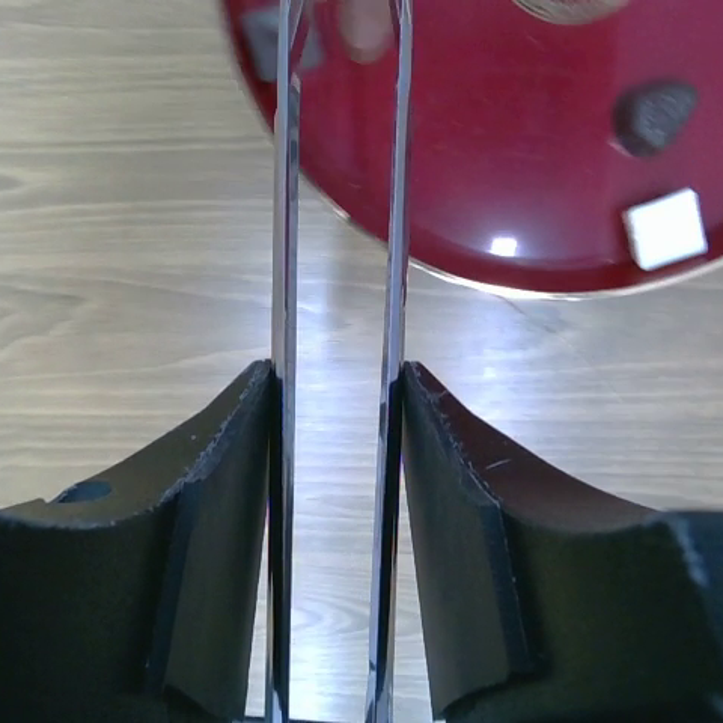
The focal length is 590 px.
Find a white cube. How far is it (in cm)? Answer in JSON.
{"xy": [666, 229], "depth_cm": 25.2}
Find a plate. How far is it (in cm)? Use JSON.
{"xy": [523, 151], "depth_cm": 26.4}
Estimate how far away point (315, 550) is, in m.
0.32
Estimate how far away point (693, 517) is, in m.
0.03
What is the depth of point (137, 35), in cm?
26.8
